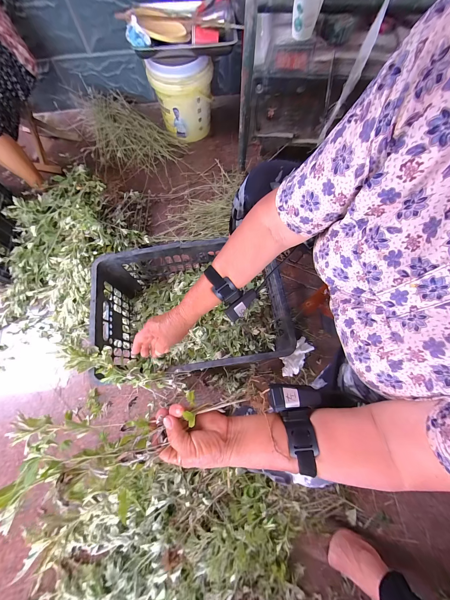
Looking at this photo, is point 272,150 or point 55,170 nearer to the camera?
point 272,150

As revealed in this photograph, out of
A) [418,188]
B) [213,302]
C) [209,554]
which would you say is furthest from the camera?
[209,554]

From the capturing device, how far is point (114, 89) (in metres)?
1.220

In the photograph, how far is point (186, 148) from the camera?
1.105 meters

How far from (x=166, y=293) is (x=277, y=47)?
29.96 inches

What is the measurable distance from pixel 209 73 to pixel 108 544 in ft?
5.357

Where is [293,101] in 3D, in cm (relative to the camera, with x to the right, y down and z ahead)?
(22.2, -63.8, 70.4)

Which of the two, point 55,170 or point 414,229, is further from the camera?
point 55,170

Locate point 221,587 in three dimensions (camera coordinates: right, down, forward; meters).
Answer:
(-0.008, 0.708, 0.540)

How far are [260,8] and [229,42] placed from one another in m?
0.307

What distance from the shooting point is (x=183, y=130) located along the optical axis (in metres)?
1.098

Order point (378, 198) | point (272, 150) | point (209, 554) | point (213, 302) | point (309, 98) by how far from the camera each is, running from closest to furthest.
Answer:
point (378, 198) → point (213, 302) → point (209, 554) → point (309, 98) → point (272, 150)

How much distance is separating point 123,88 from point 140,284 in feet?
4.045

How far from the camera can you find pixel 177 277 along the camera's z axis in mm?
716

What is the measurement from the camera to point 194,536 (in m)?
0.557

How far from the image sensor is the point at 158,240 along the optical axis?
35.83 inches

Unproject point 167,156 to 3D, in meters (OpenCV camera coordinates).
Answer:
(-0.287, -0.712, 1.085)

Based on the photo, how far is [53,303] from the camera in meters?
0.809

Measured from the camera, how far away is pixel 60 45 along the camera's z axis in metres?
1.061

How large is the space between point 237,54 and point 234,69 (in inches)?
2.67

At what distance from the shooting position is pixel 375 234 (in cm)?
22.3

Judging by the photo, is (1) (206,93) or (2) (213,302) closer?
(2) (213,302)

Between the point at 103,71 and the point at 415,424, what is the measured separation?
1.835 metres
